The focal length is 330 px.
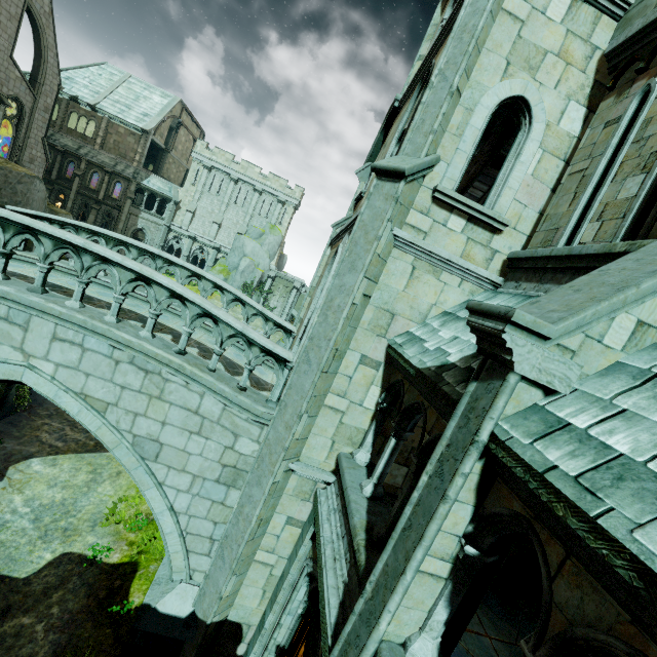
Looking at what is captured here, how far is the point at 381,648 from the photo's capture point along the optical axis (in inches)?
121

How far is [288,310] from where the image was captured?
43.7 m

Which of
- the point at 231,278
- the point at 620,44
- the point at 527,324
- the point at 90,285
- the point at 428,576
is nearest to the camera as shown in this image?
the point at 527,324

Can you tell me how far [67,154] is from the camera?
35.7 metres

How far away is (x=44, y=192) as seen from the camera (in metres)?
13.9

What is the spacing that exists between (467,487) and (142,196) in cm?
6658

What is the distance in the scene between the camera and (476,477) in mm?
2896

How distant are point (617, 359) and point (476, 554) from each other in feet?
6.80

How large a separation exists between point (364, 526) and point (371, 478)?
863 mm

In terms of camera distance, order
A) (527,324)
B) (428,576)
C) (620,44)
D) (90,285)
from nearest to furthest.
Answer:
(527,324) < (428,576) < (620,44) < (90,285)

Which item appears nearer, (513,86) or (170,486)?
(513,86)

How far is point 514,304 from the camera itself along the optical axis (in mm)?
4895

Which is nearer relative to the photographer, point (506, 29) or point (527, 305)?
point (527, 305)

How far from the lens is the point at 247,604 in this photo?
696cm

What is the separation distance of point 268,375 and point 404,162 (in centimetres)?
622

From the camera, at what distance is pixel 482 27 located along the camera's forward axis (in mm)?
5148

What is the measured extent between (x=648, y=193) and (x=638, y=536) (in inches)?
168

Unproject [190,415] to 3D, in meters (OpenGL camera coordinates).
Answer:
(-2.69, -1.69, -6.39)

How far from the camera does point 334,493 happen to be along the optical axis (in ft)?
20.3

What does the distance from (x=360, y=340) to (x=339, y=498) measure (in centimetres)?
286

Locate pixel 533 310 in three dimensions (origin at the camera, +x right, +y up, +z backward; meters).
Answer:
(1.85, 0.16, -2.96)

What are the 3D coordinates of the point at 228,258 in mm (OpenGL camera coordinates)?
(-12692, 8917, -41656)
